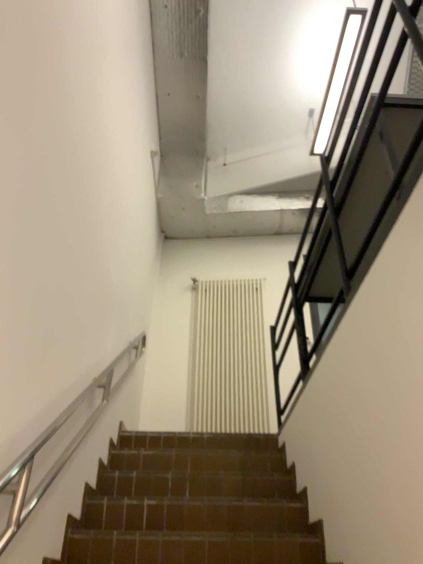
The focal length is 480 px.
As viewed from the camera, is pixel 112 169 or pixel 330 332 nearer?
pixel 330 332

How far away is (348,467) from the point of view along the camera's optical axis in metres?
1.85

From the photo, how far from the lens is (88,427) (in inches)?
98.6

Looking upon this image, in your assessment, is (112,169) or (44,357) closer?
(44,357)

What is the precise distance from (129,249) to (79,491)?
1.86m

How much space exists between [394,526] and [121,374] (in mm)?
2435

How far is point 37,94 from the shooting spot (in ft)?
5.28

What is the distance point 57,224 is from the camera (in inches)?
73.9

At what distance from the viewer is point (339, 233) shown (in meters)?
2.66

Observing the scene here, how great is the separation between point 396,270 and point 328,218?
112 centimetres

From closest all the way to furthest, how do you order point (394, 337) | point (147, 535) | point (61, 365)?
point (394, 337) → point (61, 365) → point (147, 535)

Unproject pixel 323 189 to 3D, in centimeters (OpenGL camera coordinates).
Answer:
(60, 46, -253)

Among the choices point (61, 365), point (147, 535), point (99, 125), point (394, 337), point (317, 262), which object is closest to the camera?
point (394, 337)

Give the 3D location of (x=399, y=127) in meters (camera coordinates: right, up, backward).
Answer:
(0.81, 0.64, -2.05)

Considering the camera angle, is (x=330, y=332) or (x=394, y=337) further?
(x=330, y=332)

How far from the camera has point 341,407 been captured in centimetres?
200

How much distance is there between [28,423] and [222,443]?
2204mm

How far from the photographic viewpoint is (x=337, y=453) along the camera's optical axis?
2.02 m

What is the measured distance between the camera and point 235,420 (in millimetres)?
4617

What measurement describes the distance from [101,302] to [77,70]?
1221 millimetres

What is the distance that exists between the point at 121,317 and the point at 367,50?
2259 mm

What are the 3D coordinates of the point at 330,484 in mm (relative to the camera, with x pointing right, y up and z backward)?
(525, -913, -2088)

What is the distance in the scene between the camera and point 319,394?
2387 mm
